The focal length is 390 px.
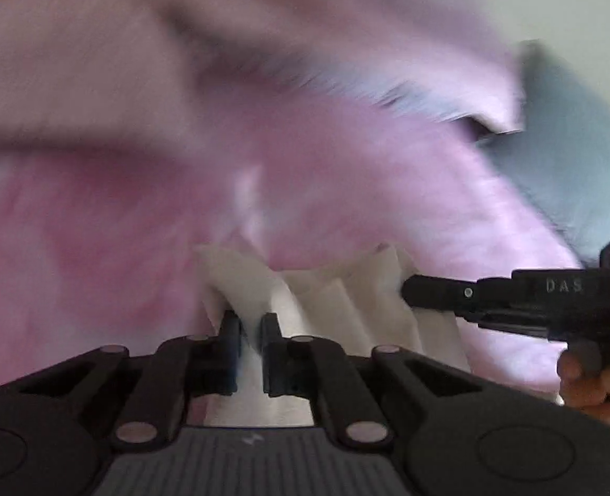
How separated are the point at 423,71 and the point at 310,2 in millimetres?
220

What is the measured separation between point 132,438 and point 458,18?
56.6 cm

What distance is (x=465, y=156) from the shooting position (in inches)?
22.65

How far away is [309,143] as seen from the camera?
32.7 centimetres

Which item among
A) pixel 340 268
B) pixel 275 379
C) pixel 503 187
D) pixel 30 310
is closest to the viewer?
pixel 275 379

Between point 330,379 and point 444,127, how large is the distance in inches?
24.41

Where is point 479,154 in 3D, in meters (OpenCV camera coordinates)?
(0.316, -0.159, 0.639)

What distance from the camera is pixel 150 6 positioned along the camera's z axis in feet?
0.55

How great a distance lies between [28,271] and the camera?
0.14 m

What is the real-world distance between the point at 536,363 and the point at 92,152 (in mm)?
409

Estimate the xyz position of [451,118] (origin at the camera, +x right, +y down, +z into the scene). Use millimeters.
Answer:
(257, -215, 614)

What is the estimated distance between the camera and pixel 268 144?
0.29 meters

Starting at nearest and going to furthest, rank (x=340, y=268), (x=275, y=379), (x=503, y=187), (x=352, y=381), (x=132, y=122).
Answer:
1. (x=352, y=381)
2. (x=275, y=379)
3. (x=132, y=122)
4. (x=340, y=268)
5. (x=503, y=187)

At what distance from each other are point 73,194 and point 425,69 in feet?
1.42

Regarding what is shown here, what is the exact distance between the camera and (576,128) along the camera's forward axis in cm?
62.6

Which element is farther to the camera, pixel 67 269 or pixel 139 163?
pixel 139 163

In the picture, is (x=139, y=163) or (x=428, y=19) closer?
(x=139, y=163)

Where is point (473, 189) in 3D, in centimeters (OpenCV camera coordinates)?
(23.6, -7.7, 50.4)

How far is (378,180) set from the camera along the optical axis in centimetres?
35.8

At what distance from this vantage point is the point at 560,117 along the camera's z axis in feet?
2.05

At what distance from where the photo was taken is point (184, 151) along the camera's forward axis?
0.772 feet

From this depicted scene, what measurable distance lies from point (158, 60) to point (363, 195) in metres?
0.20

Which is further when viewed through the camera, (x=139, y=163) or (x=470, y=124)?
(x=470, y=124)
